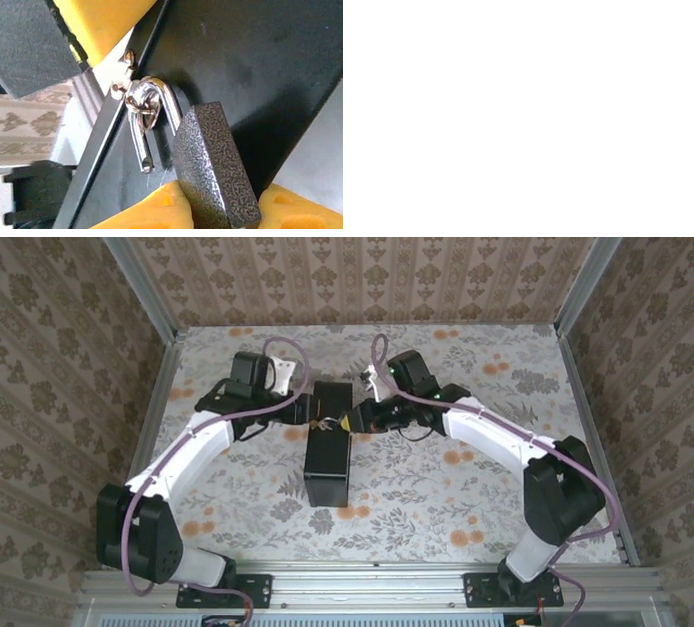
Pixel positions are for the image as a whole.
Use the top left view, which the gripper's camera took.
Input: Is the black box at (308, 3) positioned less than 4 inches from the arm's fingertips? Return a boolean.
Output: True
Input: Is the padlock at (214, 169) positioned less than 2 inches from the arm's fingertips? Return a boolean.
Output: True
